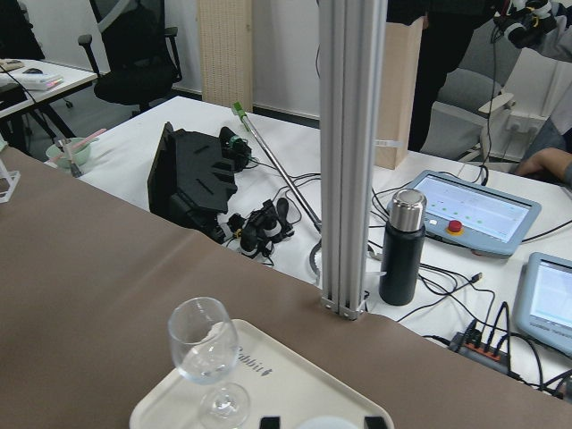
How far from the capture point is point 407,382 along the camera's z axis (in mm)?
581

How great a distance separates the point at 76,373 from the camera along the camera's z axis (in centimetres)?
63.1

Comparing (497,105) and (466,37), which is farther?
(497,105)

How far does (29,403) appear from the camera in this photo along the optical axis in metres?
0.597

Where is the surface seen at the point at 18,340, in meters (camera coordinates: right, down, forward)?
(-0.448, 0.213, 0.687)

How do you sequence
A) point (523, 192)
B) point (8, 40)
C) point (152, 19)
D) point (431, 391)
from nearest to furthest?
point (431, 391) < point (523, 192) < point (8, 40) < point (152, 19)

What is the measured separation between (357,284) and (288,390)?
0.180 meters

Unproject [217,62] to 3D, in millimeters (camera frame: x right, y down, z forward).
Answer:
(-458, -996, 2724)

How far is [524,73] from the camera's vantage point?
6.757ft

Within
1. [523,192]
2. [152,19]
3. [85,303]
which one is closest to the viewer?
[85,303]

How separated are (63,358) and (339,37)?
623mm

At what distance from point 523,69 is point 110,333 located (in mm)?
2207

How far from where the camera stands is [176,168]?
37.85 inches

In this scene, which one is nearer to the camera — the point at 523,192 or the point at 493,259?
the point at 493,259

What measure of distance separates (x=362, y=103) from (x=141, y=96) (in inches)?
104.79

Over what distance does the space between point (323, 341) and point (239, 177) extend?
683 mm

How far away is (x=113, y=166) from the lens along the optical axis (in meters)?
1.317

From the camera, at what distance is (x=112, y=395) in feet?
1.968

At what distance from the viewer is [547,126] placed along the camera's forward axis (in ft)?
4.070

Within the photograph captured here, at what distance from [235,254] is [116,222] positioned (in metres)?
0.305

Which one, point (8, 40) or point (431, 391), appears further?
point (8, 40)

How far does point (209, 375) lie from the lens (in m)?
0.467

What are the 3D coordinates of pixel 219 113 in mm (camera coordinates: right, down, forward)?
(-258, -382, 1576)
